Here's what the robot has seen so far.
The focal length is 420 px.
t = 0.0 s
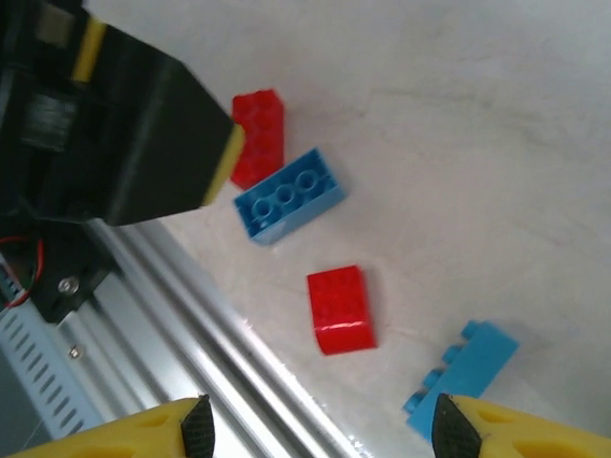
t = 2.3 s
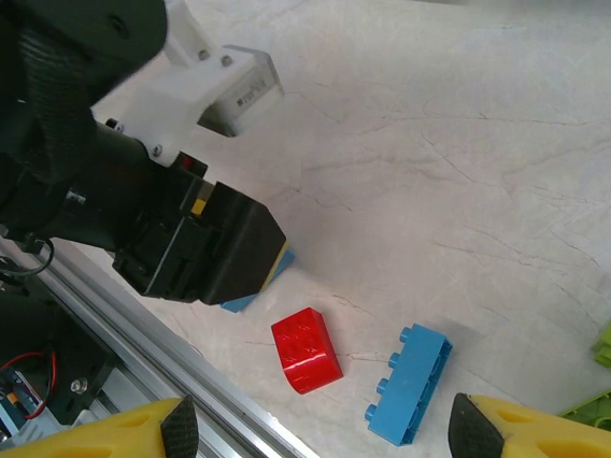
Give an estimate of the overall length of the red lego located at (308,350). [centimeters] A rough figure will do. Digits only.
5

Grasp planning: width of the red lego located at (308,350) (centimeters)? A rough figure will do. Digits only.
4

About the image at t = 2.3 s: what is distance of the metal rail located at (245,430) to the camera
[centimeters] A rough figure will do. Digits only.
29

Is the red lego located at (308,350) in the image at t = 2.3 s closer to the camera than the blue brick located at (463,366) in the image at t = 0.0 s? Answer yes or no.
No.

